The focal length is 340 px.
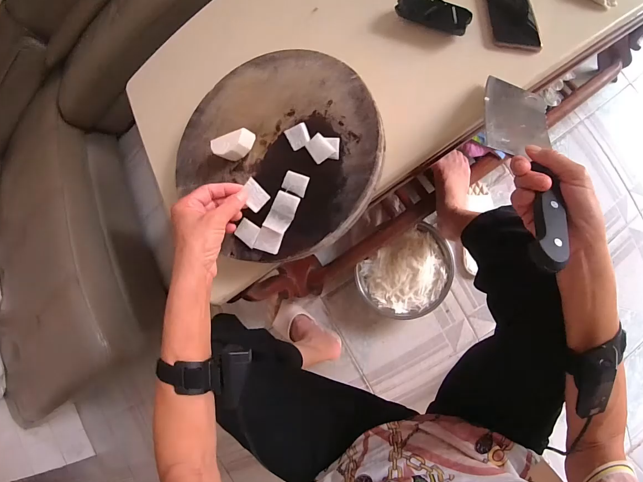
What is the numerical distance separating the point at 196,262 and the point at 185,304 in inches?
1.75

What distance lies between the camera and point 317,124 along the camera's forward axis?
41.4cm

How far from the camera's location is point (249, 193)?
1.298ft

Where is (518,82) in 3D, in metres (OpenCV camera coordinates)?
(0.267, -0.215, 0.365)

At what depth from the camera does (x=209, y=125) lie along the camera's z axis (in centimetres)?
48.1

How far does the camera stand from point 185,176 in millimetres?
484

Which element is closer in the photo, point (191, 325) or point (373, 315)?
point (191, 325)

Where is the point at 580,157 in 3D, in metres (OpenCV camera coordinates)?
(0.701, -0.236, 0.700)

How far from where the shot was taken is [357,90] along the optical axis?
401mm

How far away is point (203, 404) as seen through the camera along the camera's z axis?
312 mm

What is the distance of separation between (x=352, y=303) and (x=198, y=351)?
1.993ft

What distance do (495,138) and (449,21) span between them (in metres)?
0.24

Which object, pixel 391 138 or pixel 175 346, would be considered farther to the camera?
pixel 391 138

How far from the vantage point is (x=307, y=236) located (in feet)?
1.31

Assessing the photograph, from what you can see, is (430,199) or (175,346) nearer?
(175,346)

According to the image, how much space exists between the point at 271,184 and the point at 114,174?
3.719ft

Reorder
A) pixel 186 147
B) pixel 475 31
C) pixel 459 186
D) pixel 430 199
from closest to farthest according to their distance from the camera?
pixel 475 31 → pixel 186 147 → pixel 459 186 → pixel 430 199

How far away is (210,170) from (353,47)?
282 millimetres

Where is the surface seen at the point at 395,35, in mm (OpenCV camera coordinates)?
(114, -306, 430)

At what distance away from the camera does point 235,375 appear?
0.34 metres

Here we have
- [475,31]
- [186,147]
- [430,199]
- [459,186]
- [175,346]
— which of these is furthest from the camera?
[430,199]

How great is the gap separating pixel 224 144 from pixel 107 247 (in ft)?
2.44

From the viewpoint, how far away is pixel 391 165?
415 mm
